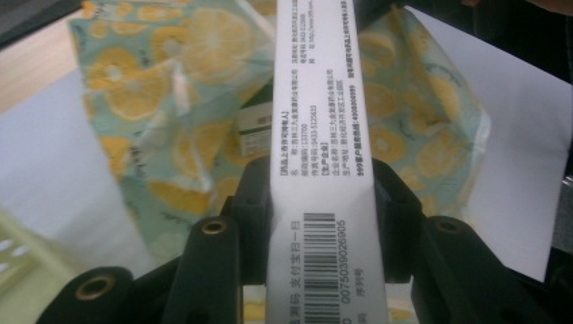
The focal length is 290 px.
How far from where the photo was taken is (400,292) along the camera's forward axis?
0.240 metres

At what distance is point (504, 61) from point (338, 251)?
469 millimetres

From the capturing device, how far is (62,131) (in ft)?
0.892

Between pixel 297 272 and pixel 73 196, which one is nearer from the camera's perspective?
pixel 297 272

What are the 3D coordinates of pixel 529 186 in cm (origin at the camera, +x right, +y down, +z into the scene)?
(25.7, 2.7, 30.6)

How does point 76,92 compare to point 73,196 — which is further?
point 76,92

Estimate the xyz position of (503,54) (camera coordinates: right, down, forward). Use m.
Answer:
(0.305, -0.150, 0.406)

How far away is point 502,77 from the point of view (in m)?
0.383

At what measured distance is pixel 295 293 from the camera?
2.45 inches

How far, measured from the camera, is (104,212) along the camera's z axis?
0.243m

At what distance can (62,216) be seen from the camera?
238 millimetres

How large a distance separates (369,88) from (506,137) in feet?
0.551

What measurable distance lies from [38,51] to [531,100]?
60.5 centimetres

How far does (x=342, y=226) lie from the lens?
68 millimetres

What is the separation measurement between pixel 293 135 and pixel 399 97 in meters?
0.288

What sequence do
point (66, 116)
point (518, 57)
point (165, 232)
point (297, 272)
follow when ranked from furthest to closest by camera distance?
point (518, 57)
point (66, 116)
point (165, 232)
point (297, 272)

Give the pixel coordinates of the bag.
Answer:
[168, 87]

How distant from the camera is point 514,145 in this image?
12.99 inches
